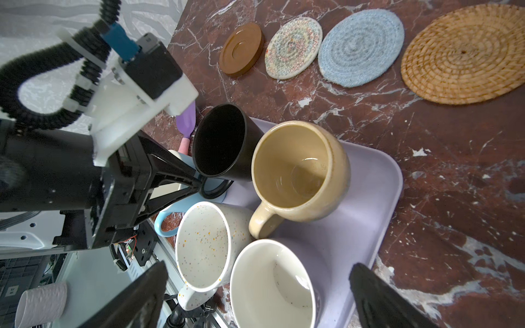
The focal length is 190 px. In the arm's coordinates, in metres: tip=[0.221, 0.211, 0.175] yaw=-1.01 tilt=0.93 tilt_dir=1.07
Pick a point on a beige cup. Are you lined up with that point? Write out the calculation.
Beige cup: at (299, 161)
Where the gripper would land if lowered vertically: (326, 245)
Offset right in the image ≈ -0.019 m
Offset up in the image ≈ 0.101 m
Image right, in the arm's axes = (cos(yaw), sin(yaw)) = (cos(-1.01), sin(-1.01)) = (0.532, -0.847)
Image up, in the arm's axes = (-sin(yaw), cos(yaw)) = (0.847, 0.532)
Move = offset right * image right + offset up * image up = -0.019 * (0.532, -0.847) + 0.101 * (0.847, 0.532) = (0.075, 0.070) m
Target = tip + move = (0.221, 0.211) + (0.075, 0.070) = (0.296, 0.281) m
Length of the move = sqrt(0.075^2 + 0.070^2) = 0.103 m
Lined up (within 0.02 m)? 0.103 >= 0.02, so no
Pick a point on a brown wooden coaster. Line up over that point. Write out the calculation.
Brown wooden coaster: at (241, 51)
Where the gripper would land if lowered vertically: (326, 245)
Offset right in the image ≈ -0.128 m
Offset up in the image ≈ 0.349 m
Image right, in the arm's axes = (cos(yaw), sin(yaw)) = (cos(-1.01), sin(-1.01)) = (0.532, -0.847)
Image up, in the arm's axes = (-sin(yaw), cos(yaw)) = (0.847, 0.532)
Move = offset right * image right + offset up * image up = -0.128 * (0.532, -0.847) + 0.349 * (0.847, 0.532) = (0.228, 0.294) m
Target = tip + move = (0.221, 0.211) + (0.228, 0.294) = (0.449, 0.505) m
Length of the move = sqrt(0.228^2 + 0.294^2) = 0.372 m
Already lined up (within 0.02 m)? 0.372 >= 0.02, so no
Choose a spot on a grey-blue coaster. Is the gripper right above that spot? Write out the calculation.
Grey-blue coaster: at (361, 46)
Where the gripper would land if lowered vertically: (326, 245)
Offset right in the image ≈ 0.077 m
Offset up in the image ≈ 0.243 m
Image right, in the arm's axes = (cos(yaw), sin(yaw)) = (cos(-1.01), sin(-1.01)) = (0.532, -0.847)
Image up, in the arm's axes = (-sin(yaw), cos(yaw)) = (0.847, 0.532)
Move = offset right * image right + offset up * image up = 0.077 * (0.532, -0.847) + 0.243 * (0.847, 0.532) = (0.247, 0.064) m
Target = tip + move = (0.221, 0.211) + (0.247, 0.064) = (0.468, 0.275) m
Length of the move = sqrt(0.247^2 + 0.064^2) = 0.255 m
Lined up (within 0.02 m)? 0.255 >= 0.02, so no
